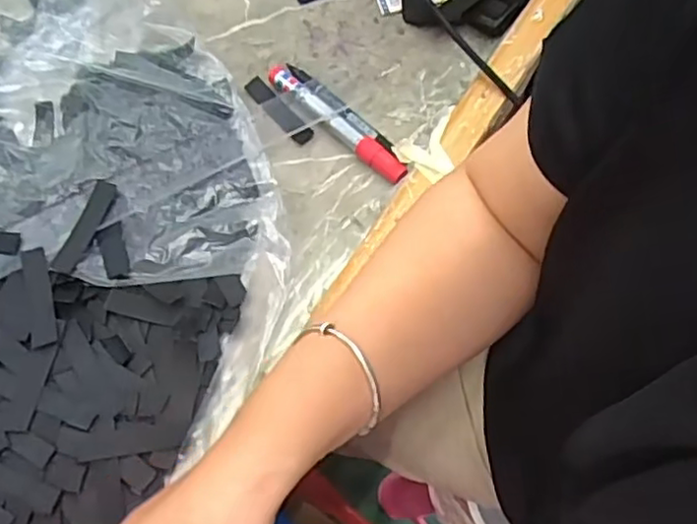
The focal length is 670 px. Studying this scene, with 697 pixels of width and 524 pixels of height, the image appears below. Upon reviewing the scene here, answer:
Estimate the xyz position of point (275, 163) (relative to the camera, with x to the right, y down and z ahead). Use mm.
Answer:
(-55, -74, 502)

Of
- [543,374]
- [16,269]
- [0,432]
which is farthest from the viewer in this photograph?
[16,269]

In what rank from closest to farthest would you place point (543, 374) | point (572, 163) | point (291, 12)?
1. point (572, 163)
2. point (543, 374)
3. point (291, 12)

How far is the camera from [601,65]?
257 millimetres

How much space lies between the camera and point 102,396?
42.1cm

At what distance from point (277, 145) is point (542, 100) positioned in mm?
240

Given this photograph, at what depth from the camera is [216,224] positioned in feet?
1.50

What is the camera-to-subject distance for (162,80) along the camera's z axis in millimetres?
518

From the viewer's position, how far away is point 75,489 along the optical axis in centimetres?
40.3

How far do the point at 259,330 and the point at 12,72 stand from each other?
285 millimetres

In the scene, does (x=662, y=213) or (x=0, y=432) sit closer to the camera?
(x=662, y=213)

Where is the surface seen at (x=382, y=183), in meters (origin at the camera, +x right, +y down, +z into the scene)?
(0.025, -0.057, 0.487)

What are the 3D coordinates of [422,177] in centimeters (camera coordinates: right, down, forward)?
(5.2, -5.8, 46.6)

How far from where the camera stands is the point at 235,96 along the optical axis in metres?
0.51

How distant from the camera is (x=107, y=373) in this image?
1.400 ft

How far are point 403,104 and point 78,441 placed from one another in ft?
1.07

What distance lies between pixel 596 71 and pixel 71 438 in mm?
354

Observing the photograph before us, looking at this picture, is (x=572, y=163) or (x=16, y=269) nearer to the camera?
(x=572, y=163)

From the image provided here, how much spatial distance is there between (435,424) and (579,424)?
229mm

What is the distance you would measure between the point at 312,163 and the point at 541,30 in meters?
0.20

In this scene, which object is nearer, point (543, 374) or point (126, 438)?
point (543, 374)

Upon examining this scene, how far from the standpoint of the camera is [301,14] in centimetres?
55.4

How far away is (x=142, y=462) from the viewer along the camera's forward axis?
0.41 m
